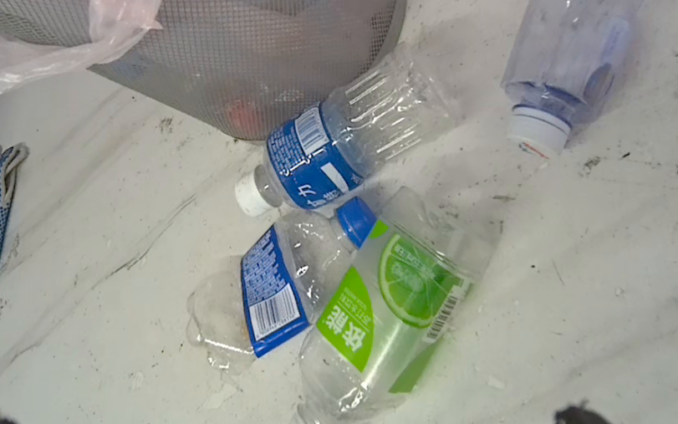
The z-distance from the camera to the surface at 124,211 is 21.4 inches.
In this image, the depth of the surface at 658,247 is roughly 12.8 inches.
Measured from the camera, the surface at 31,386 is 21.8 inches away.
